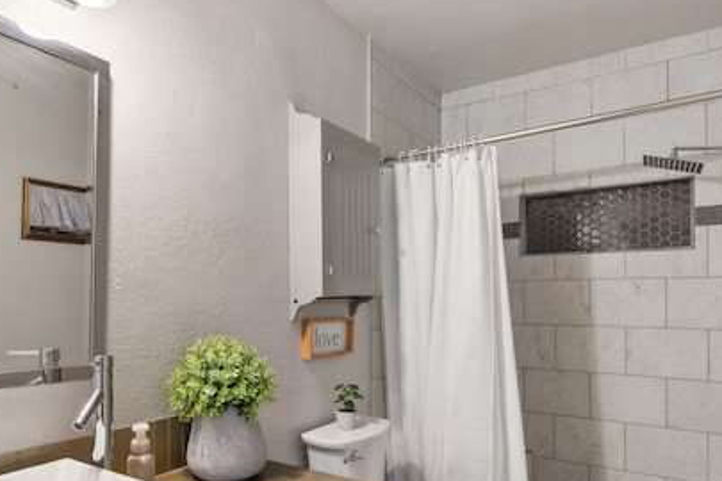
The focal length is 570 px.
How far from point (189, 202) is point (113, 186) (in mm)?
269

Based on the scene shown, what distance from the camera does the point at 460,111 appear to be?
3.44 meters

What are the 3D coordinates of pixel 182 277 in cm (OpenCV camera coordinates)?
(-51, 11, 158)

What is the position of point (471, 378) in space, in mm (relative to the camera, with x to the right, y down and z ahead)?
(432, 558, 2323)

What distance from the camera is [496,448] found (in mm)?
2328

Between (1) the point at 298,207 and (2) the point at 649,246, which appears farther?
(2) the point at 649,246

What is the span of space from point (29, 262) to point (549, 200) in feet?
8.74

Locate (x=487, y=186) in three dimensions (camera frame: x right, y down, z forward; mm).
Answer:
(509, -217, 2477)

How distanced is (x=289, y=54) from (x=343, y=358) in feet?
4.00

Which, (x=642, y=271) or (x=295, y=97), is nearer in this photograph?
(x=295, y=97)

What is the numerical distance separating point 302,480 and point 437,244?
1.27m

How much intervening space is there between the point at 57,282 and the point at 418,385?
1639mm

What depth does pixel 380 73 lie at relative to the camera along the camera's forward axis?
2813 mm

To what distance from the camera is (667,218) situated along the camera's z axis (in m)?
2.90

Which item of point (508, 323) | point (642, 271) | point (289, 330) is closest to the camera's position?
point (289, 330)

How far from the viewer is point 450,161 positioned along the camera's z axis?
251 centimetres

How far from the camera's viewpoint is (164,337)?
1.50 metres

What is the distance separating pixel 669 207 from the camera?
291 cm

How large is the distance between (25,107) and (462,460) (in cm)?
200

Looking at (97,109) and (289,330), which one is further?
(289,330)

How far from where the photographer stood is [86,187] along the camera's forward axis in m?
1.32

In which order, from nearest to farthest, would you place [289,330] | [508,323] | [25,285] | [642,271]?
[25,285] → [289,330] → [508,323] → [642,271]

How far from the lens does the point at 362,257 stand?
2.27 meters
